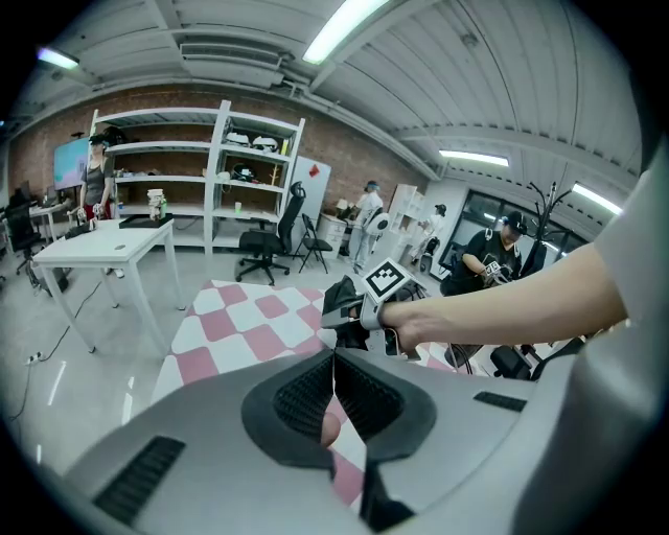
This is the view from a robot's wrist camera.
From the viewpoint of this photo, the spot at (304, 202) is 2.31 m away.
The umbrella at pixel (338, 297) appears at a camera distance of 0.32 m.
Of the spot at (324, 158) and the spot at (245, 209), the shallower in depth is the spot at (245, 209).
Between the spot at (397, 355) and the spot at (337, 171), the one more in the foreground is the spot at (397, 355).
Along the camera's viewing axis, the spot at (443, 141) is 2.28 m out.
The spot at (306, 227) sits 2.33 m from the camera.
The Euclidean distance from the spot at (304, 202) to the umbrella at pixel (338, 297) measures 2.32 m.
